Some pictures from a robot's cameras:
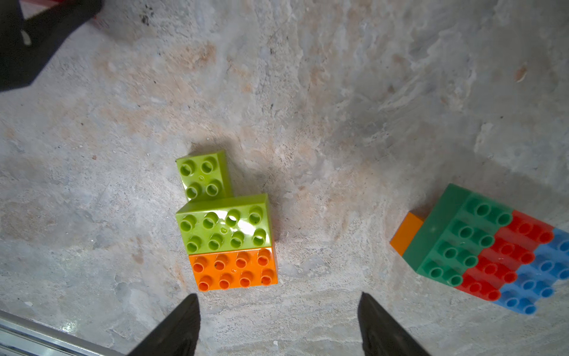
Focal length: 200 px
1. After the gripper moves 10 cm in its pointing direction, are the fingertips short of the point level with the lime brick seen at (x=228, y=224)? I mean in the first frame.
no
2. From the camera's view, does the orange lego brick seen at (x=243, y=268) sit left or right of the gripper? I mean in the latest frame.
left
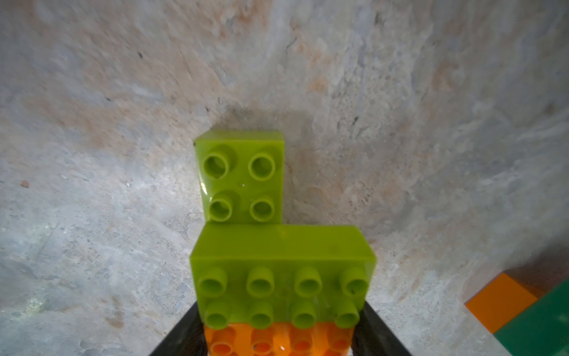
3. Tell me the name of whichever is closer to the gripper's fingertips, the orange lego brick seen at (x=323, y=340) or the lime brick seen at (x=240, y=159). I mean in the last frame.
the orange lego brick
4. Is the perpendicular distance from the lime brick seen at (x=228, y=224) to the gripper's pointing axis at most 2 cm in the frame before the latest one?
no
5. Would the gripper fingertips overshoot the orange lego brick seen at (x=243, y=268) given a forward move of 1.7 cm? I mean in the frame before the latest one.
no
